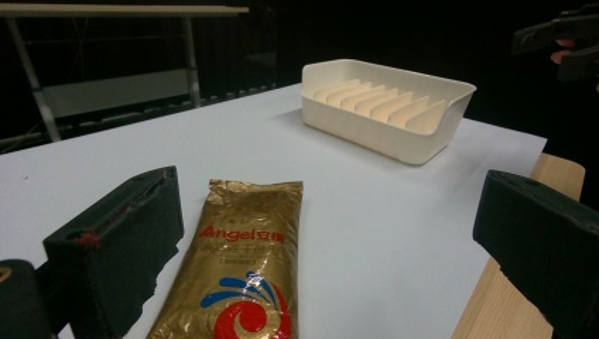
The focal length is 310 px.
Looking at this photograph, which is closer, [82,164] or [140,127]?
[82,164]

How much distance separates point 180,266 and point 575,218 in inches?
8.85

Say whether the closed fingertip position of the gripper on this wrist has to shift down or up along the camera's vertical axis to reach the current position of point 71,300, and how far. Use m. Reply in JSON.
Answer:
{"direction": "down", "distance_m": 0.016}

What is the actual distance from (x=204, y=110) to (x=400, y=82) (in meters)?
0.344

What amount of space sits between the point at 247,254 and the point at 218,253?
2.2 centimetres

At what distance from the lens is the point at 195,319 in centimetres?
18.1

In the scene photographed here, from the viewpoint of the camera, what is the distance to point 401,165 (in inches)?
16.17

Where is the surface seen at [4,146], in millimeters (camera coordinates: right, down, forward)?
(-1585, -127, 1638)

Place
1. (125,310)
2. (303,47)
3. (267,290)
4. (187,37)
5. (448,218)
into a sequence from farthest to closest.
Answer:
(187,37)
(303,47)
(448,218)
(267,290)
(125,310)

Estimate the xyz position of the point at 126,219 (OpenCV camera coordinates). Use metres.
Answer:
(-0.036, 0.010, 0.064)

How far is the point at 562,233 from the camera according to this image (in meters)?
0.064

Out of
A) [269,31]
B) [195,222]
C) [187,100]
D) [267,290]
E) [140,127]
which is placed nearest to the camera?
[267,290]

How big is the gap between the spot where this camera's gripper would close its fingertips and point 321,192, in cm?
23.4

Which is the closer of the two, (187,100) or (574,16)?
(574,16)

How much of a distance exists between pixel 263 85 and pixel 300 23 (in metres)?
1.432

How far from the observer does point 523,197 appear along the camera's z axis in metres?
0.074

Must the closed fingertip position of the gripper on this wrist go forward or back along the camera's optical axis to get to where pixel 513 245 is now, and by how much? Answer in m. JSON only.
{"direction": "back", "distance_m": 0.037}

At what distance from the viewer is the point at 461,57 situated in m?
0.872

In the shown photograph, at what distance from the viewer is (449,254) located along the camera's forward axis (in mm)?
273

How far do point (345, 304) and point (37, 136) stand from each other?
2.145 m

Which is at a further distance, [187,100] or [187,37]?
[187,100]

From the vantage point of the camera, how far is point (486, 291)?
258 millimetres

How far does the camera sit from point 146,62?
6.098 ft

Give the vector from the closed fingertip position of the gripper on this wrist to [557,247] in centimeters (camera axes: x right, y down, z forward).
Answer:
(4.6, 0.9, -4.8)

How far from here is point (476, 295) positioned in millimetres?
253

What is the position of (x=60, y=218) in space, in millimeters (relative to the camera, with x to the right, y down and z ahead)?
(-226, 46, 286)

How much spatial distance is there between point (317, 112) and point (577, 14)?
31.6 centimetres
